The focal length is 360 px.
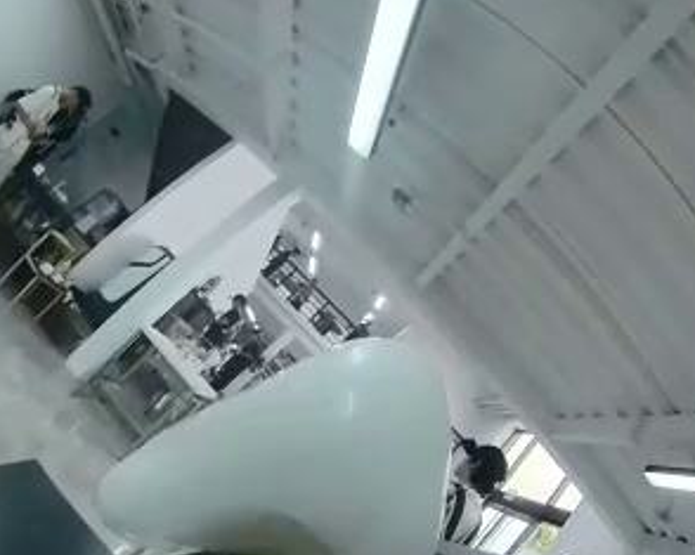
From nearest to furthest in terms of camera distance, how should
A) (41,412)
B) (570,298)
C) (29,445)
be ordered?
(29,445) < (41,412) < (570,298)

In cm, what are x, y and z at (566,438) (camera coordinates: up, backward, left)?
(-134.3, -274.3, -200.4)

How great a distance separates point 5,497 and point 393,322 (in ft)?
16.814

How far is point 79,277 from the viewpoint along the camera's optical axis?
3047 mm

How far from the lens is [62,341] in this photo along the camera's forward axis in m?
2.592

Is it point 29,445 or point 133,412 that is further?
point 133,412

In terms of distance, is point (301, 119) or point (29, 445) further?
point (301, 119)

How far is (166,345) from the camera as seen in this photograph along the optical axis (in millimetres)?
2518

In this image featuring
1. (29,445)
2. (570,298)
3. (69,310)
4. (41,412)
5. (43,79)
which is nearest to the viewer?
(29,445)

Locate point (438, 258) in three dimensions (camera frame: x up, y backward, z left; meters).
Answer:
(0.155, -2.747, -0.691)

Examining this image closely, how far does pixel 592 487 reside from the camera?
2.796m

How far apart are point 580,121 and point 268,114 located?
2412 millimetres

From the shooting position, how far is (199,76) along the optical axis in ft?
12.147

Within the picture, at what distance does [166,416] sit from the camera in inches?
87.15

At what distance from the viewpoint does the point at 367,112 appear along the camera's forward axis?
208.7cm

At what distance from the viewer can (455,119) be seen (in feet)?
6.834

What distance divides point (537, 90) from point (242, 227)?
95.75 inches

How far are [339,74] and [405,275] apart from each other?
5.587ft

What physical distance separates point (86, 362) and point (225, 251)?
1.562 meters

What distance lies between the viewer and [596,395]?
8.121 ft

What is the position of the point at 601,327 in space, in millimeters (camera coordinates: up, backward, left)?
(-254, -2116, -1682)

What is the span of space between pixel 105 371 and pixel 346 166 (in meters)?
2.737

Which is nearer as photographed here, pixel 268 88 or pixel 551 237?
pixel 551 237
